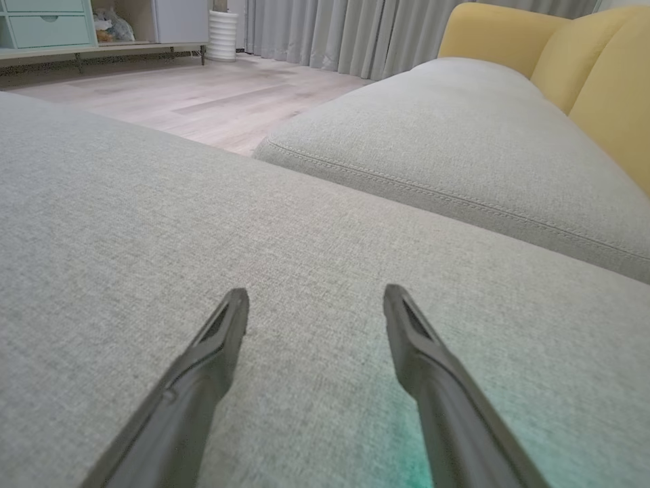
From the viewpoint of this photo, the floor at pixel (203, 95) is 1.999 m away.
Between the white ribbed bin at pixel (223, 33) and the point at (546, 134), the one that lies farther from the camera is the white ribbed bin at pixel (223, 33).
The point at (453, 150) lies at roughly 0.447 m from the camera.
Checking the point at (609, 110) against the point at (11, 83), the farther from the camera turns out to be the point at (11, 83).
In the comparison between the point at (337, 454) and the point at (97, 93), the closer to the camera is the point at (337, 454).
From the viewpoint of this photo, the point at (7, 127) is 0.248 m away.
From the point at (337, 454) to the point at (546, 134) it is 0.716 m.
